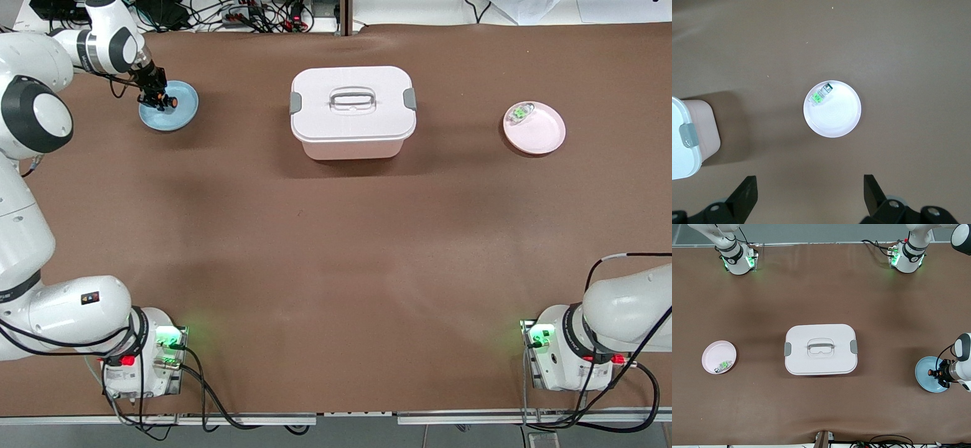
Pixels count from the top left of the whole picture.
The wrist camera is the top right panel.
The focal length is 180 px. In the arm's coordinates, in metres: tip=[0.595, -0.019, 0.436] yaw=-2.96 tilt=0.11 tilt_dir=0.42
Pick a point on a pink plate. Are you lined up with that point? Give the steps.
Pink plate: pixel (835, 114)
Spot straight below the gripper: (832, 112)
Offset right in the picture ~ 0.008 m
Offset up in the picture ~ -0.011 m
Picture right, in the arm's axes = (cos(yaw), sin(yaw)) = (cos(-2.96), sin(-2.96)) = (-0.984, -0.181)
Picture up, in the arm's axes = (-sin(yaw), cos(yaw)) = (0.181, -0.984)
Move = offset right * picture right + offset up * picture up = 0.008 * (-0.984, -0.181) + (-0.011) * (0.181, -0.984) = (-0.010, 0.009) m
Goal = tip + move = (0.595, -0.019) + (-0.010, 0.009) = (0.585, -0.010) m
Length of the move = sqrt((-0.010)**2 + 0.009**2) = 0.013 m
Lined up (within 0.02 m)? 0.013 < 0.02, so yes
